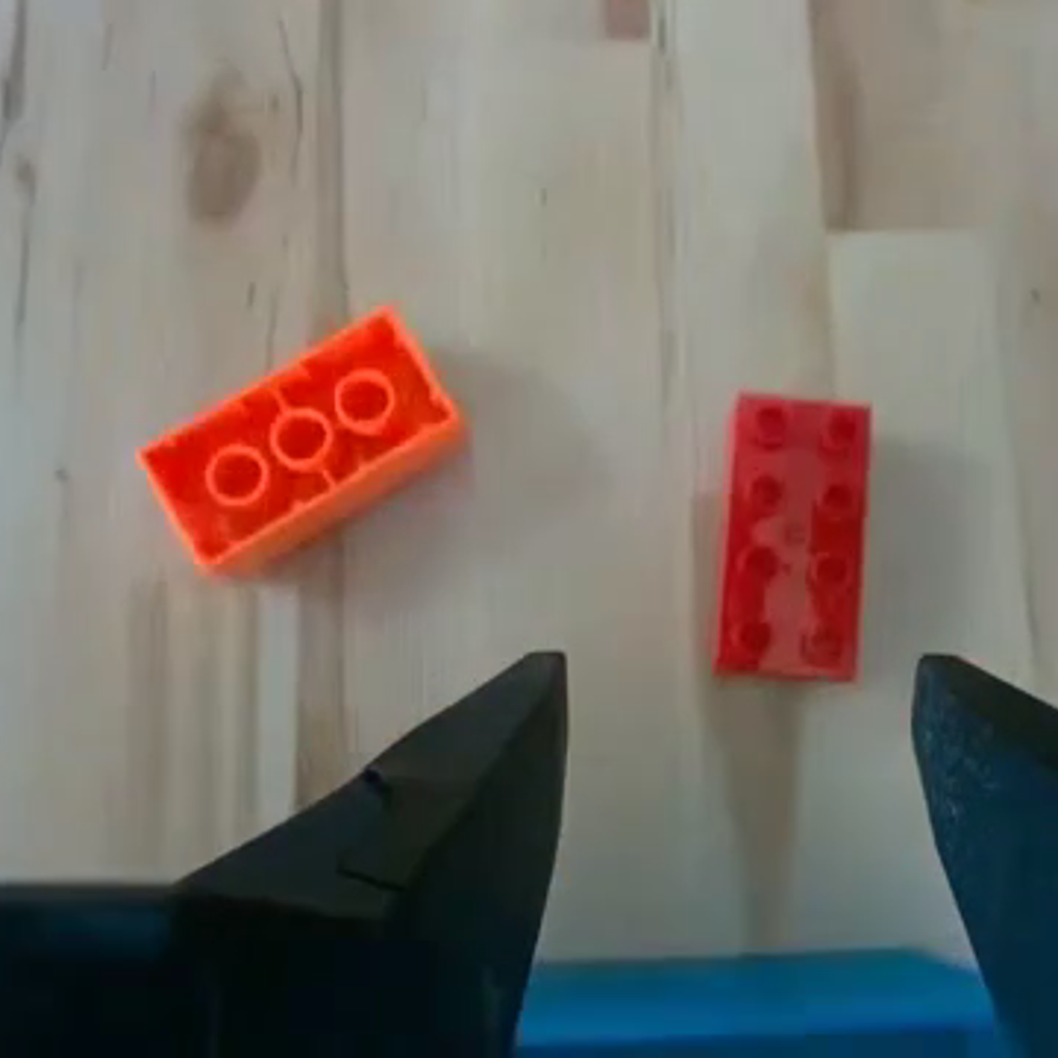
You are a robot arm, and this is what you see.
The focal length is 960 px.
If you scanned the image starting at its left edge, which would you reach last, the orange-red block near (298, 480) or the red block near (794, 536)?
the red block
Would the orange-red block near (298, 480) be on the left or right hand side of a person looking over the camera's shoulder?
left
